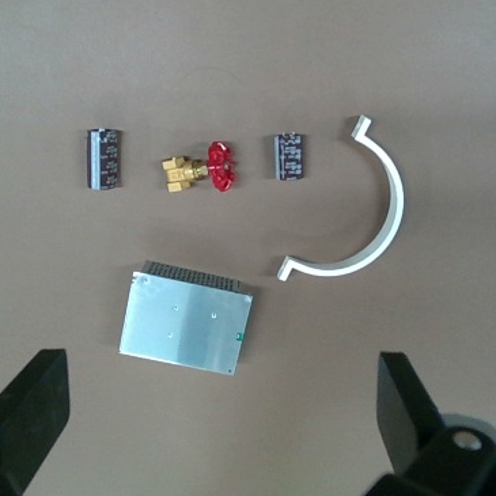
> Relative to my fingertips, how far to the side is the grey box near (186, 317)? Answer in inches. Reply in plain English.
The side-to-side move that centers the gripper on the grey box near (186, 317) is 2.6 inches left.
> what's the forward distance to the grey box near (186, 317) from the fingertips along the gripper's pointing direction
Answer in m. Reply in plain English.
Measured along the approach axis, the fingertips are short of the grey box near (186, 317) by 0.396 metres.
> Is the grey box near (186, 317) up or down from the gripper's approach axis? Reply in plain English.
In the end effector's frame, pointing straight at the grey box near (186, 317) requires the gripper to move down.
